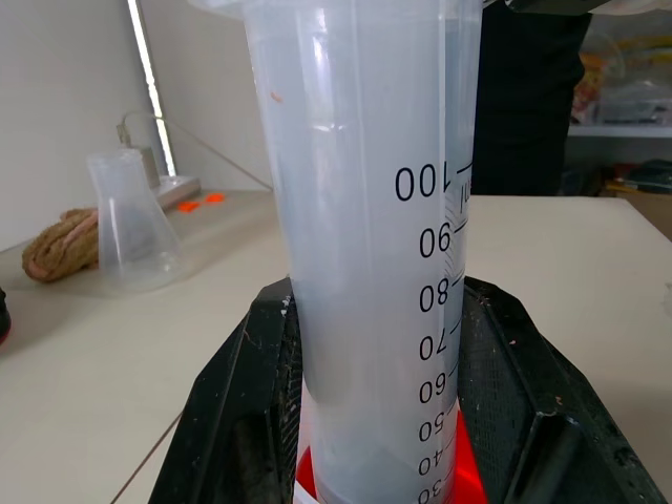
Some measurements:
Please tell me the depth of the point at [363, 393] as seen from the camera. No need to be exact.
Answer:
About 8 centimeters
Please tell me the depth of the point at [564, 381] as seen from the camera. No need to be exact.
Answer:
About 6 centimeters
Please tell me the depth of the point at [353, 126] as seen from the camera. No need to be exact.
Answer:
About 6 centimeters
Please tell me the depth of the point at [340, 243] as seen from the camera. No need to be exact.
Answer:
About 7 centimeters
